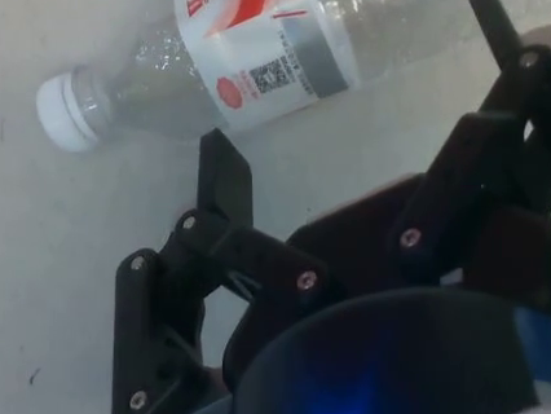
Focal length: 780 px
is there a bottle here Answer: Yes.
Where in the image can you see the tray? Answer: I can't find the tray in this picture.
